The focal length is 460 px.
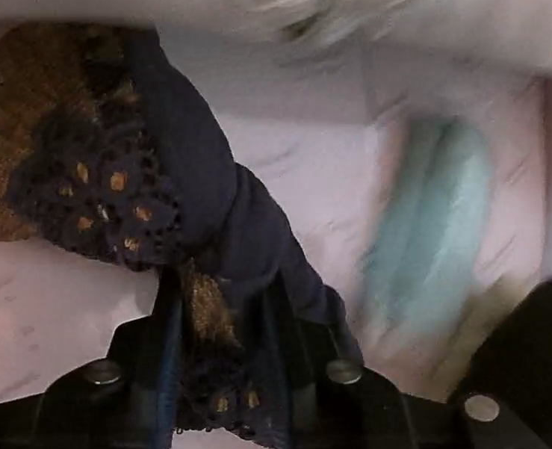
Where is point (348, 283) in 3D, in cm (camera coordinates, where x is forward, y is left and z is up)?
(20.2, -3.2, -2.7)

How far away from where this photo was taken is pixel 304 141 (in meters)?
0.18

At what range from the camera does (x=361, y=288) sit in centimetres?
20.5

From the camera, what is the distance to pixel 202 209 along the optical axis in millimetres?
98

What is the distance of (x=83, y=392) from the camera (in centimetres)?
6.9

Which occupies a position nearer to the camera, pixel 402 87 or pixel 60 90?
pixel 60 90

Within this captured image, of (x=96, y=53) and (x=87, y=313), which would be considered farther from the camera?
(x=87, y=313)

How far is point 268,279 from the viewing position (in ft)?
0.35

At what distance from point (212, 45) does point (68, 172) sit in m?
0.09

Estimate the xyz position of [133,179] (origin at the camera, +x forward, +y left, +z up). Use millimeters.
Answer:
(96, 31, 9)

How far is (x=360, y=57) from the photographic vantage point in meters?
0.19

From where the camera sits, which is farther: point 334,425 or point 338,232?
point 338,232

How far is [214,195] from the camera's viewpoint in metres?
0.10

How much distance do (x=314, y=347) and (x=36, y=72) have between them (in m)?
0.09

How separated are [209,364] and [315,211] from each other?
0.10 m

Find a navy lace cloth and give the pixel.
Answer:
(112, 178)

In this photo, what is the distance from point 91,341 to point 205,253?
8.3 centimetres

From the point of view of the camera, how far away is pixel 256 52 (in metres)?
0.17
